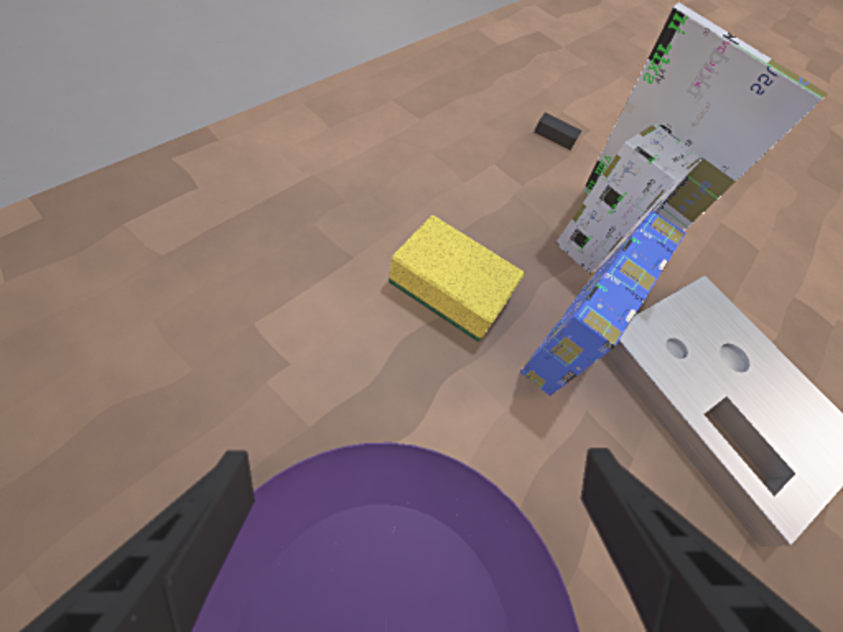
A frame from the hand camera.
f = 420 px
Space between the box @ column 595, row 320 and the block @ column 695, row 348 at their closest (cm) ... 0.6 centimetres
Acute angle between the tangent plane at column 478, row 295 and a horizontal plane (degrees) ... 0°
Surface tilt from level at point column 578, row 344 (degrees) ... 90°
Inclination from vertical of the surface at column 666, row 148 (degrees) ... 90°
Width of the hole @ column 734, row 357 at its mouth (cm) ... 2.7 centimetres
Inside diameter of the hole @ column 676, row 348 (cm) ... 2.0 centimetres
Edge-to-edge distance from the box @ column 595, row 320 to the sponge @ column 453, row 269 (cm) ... 4.1 centimetres
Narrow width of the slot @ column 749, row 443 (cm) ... 3.2 centimetres
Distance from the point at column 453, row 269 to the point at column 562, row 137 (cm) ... 27.6 centimetres
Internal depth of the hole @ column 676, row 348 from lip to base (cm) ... 0.5 centimetres
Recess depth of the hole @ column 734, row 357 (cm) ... 0.6 centimetres
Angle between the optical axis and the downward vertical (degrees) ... 31°
